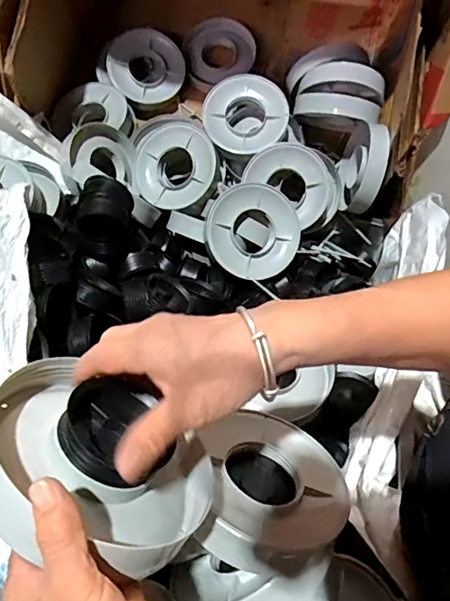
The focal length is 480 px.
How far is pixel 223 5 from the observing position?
4.144 feet

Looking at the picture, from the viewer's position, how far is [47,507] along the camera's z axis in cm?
23.9

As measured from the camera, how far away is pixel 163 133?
90.4 cm

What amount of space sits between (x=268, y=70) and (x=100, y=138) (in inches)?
18.78

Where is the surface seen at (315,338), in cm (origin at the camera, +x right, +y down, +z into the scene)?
(5.4, 2.2, 28.6)

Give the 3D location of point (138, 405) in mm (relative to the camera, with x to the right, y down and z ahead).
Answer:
(-62, 75, 343)

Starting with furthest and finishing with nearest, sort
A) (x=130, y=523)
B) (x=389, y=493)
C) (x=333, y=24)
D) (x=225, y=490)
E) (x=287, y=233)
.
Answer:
(x=333, y=24)
(x=287, y=233)
(x=389, y=493)
(x=225, y=490)
(x=130, y=523)

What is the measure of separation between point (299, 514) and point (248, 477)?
5.4 centimetres

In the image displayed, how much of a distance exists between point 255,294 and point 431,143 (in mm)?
400

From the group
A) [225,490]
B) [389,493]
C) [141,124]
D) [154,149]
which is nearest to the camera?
[225,490]

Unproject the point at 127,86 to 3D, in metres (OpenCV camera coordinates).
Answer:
(-0.210, -0.459, 1.033)

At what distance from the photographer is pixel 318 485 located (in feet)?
1.44

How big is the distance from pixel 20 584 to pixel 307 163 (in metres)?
0.78

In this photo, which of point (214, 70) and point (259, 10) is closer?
point (214, 70)

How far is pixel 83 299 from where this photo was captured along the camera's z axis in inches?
23.97

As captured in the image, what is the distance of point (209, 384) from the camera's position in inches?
10.88

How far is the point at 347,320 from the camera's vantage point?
0.29 metres

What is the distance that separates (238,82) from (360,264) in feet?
1.39

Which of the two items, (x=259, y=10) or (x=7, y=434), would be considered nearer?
(x=7, y=434)

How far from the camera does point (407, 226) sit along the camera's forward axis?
0.87 metres

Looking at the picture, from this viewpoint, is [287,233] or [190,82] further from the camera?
[190,82]

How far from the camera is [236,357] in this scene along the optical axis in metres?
0.28

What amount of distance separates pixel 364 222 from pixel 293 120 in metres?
0.25
